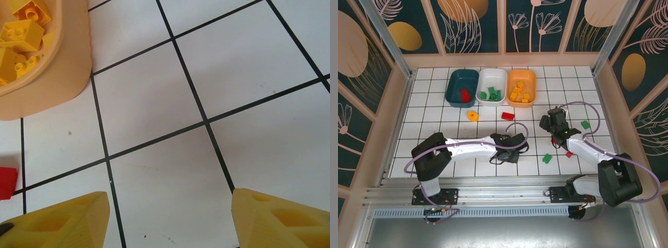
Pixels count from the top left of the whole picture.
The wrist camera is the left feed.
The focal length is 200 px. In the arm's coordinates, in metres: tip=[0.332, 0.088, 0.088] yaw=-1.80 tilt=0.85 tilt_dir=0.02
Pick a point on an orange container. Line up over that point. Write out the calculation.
Orange container: pixel (56, 88)
Where the gripper would land: (195, 201)
Error right in the picture ≈ -0.122 m
Error up in the picture ≈ 0.103 m
Picture right, in the arm's axes = (cos(yaw), sin(yaw)) = (cos(-1.80), sin(-1.80)) = (-0.227, -0.974)
Picture up, in the arm's axes = (-sin(yaw), cos(yaw)) = (0.974, -0.227)
Move = error right · picture right + error up · picture up = -0.122 · (-0.227, -0.974) + 0.103 · (0.974, -0.227) = (0.128, 0.095) m
New position = tip + move = (0.332, 0.088) + (0.128, 0.095) = (0.460, 0.183) m
Length of the move = √(0.128² + 0.095²) = 0.159 m
Already lined up (within 0.02 m)? 0.159 ≥ 0.02, so no
